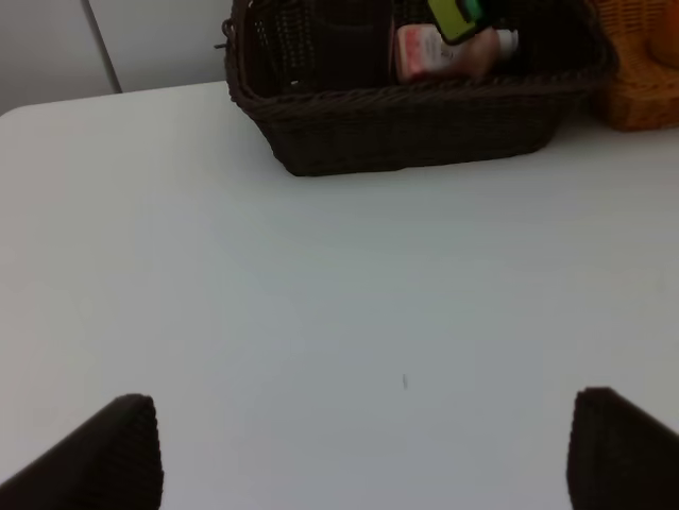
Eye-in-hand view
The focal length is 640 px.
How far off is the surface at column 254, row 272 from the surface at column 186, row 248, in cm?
5.1
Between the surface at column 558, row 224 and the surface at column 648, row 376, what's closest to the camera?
surface at column 648, row 376
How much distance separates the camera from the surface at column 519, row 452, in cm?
33.1
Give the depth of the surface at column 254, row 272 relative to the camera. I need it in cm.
41.0
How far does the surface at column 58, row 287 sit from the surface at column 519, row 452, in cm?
28.8
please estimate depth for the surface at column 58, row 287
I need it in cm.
40.6
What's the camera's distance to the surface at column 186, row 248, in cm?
42.5
